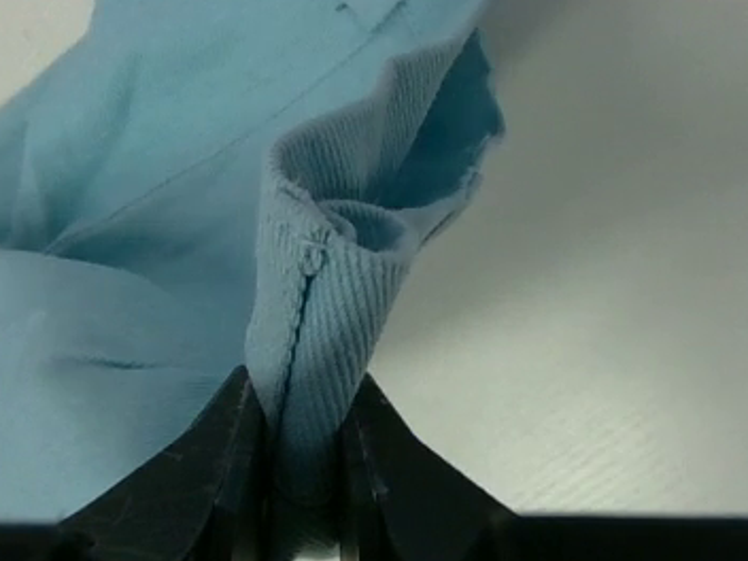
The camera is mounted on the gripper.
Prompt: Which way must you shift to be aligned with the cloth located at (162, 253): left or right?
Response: Left.

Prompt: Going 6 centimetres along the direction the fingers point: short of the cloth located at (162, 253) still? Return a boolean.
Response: True

